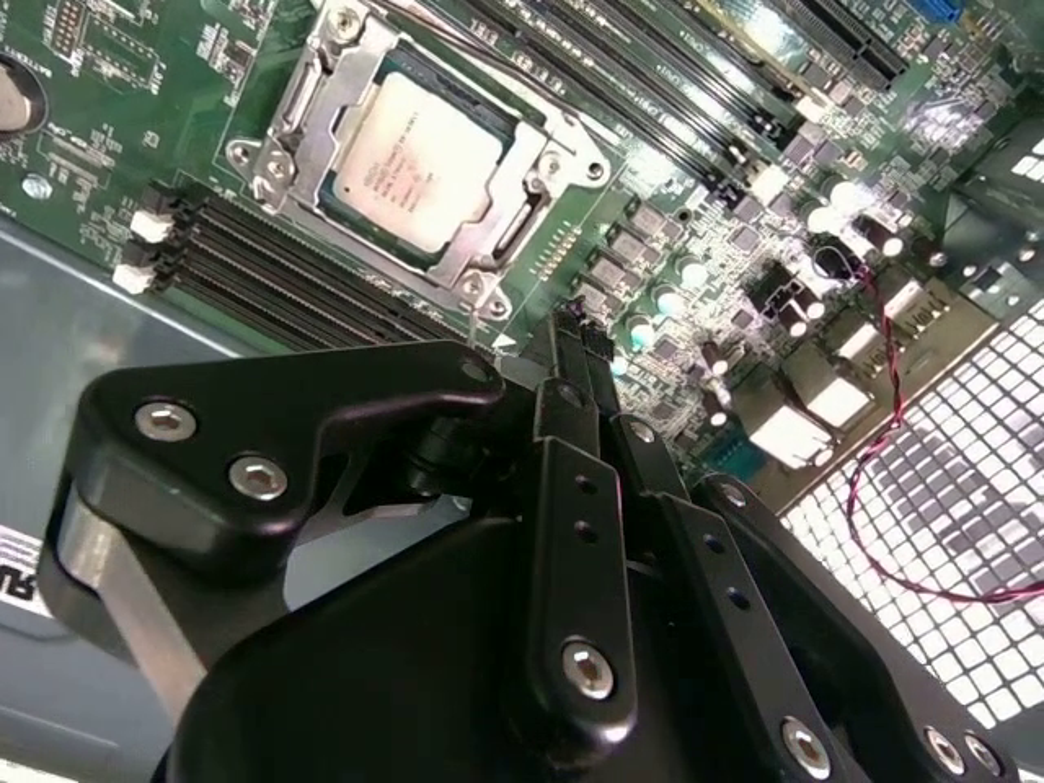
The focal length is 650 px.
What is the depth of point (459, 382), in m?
0.107
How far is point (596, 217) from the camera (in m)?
0.207
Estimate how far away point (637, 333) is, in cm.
21.9
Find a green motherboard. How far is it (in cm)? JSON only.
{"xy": [705, 123], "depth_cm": 18.7}
